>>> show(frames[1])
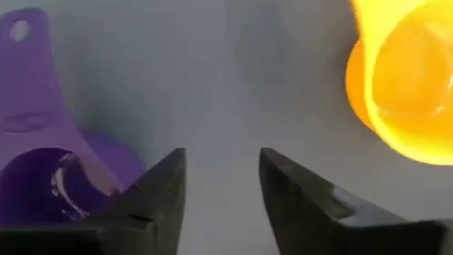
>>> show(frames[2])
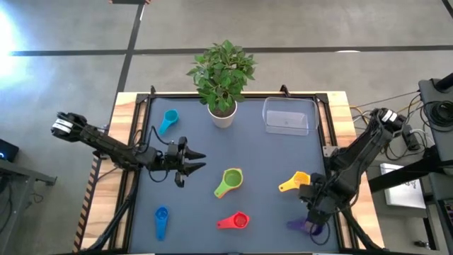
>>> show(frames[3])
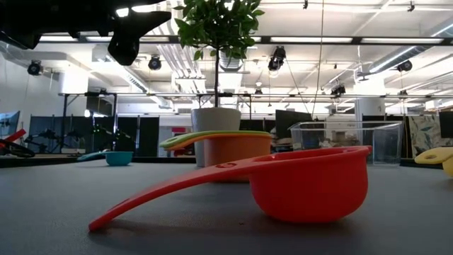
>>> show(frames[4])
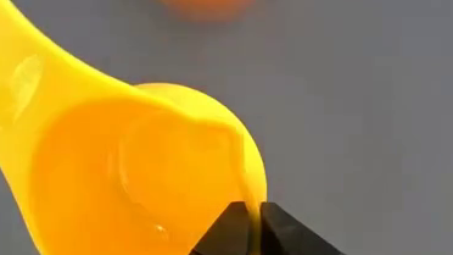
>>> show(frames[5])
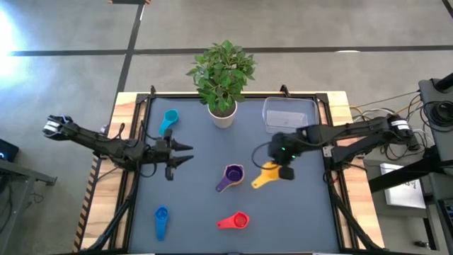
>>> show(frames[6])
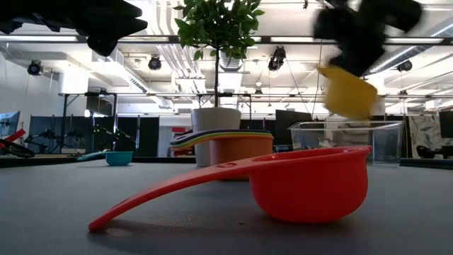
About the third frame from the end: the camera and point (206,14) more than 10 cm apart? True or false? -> true
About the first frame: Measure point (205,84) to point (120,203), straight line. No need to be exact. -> 11 cm
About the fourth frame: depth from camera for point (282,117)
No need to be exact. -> 23 cm
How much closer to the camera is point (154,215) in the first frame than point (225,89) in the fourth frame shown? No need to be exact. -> 18 cm
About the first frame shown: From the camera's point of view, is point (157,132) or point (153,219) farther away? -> point (157,132)
